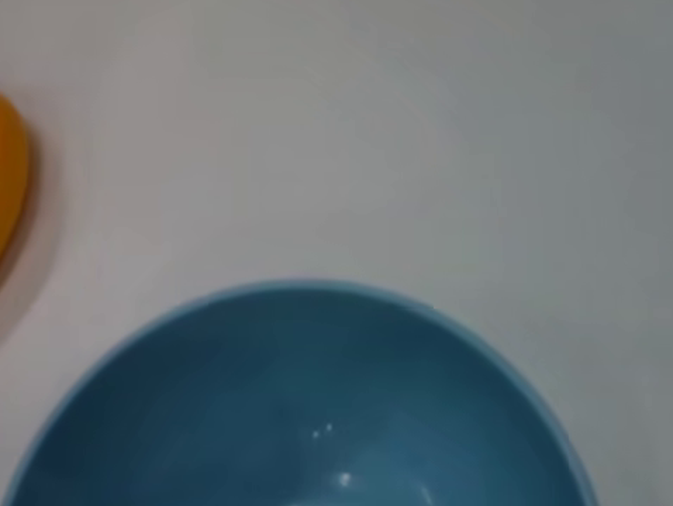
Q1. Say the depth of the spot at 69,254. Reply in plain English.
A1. Approximately 341 mm.

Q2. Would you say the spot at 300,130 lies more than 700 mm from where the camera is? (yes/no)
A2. no

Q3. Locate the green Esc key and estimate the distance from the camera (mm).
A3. I can't spot any green Esc key.

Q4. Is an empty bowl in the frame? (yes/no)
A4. yes

